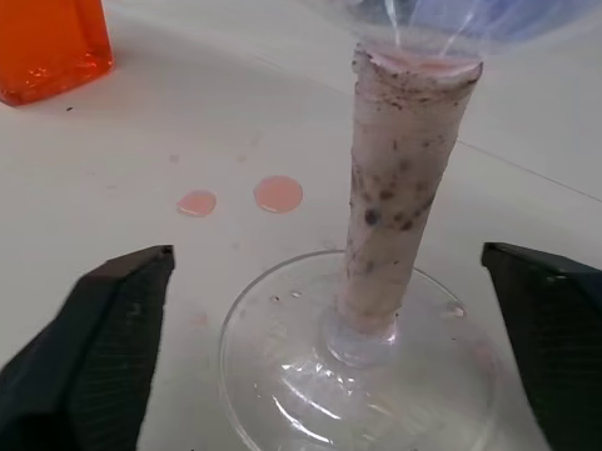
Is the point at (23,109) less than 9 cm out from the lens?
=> Nope
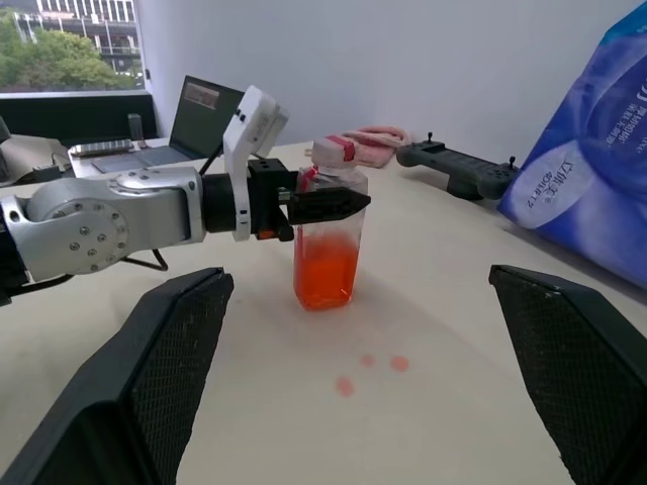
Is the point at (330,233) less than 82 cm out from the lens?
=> Yep
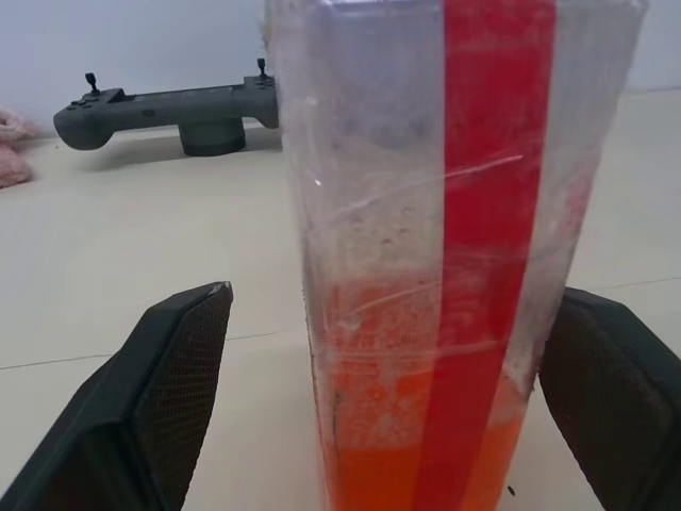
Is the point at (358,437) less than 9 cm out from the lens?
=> Yep
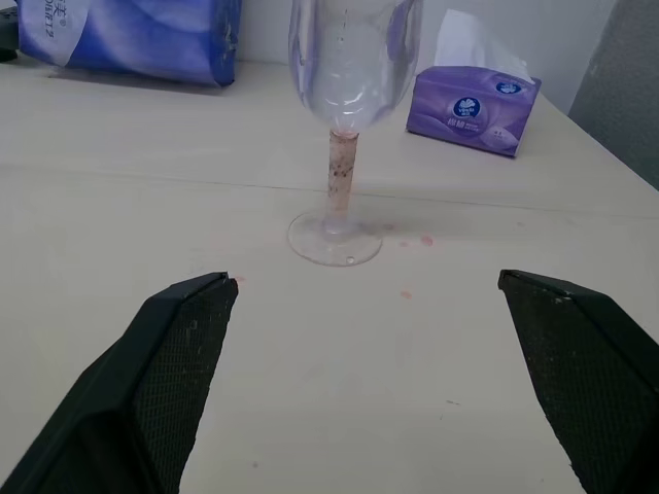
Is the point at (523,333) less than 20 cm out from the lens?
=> Yep
